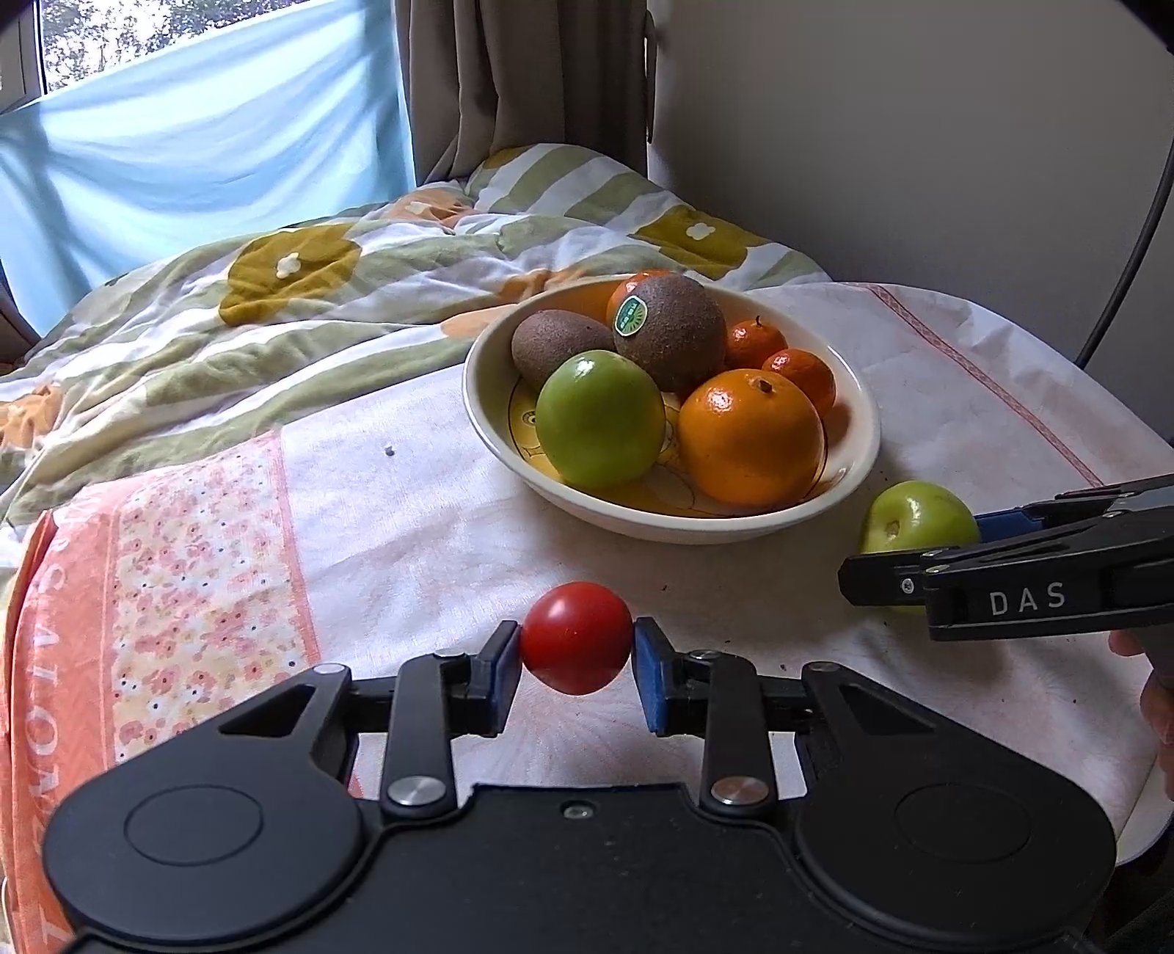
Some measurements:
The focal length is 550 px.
Seen from the camera, of the tomato at x=577, y=637 and the green sticker at x=632, y=315 the further one is the green sticker.
From the image, the width of the tomato at x=577, y=637 is estimated at 2.9 cm.
Relative to the camera, the bowl at x=859, y=470 sits at a depth of 20.5 cm.
